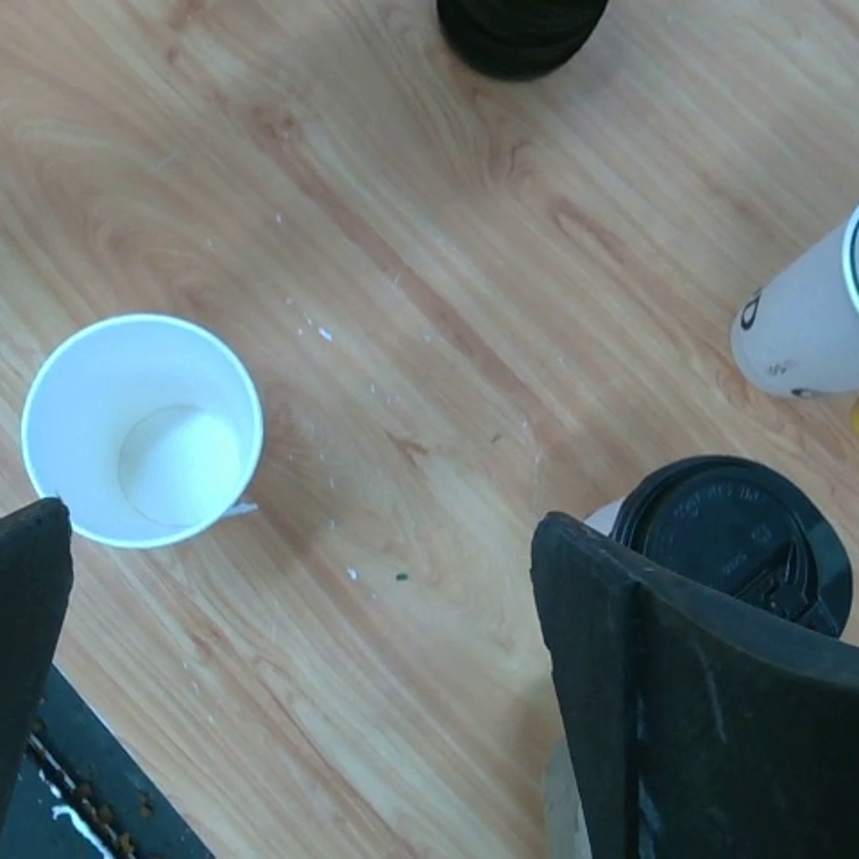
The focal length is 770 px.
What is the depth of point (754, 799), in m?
0.069
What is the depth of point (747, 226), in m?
0.436
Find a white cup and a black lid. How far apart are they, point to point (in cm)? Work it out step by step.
White cup: at (140, 412), depth ~ 38.4 cm
Black lid: at (720, 519), depth ~ 28.2 cm
Difference across the image ~ 24.2 cm
Depth difference = 38.4 - 28.2 = 10.2 cm
Distance = sqrt(difference across the image**2 + depth difference**2) = sqrt(24.2**2 + 10.2**2) = 26.3 cm
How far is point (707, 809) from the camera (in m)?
0.078
